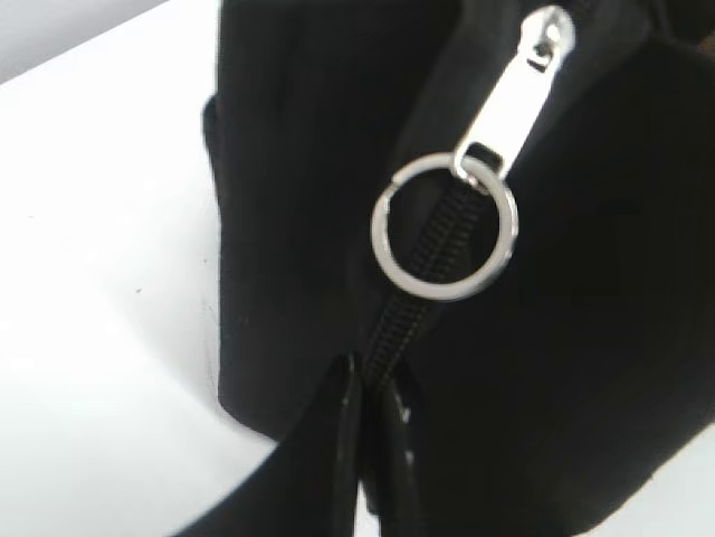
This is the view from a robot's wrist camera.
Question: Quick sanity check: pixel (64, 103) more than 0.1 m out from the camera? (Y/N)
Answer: Y

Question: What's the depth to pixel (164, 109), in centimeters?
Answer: 27.1

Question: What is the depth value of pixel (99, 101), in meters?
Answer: 0.269

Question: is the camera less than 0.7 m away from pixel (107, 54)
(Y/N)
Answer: Y

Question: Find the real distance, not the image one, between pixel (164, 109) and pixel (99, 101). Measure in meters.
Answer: 0.031

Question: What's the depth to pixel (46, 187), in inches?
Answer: 9.4

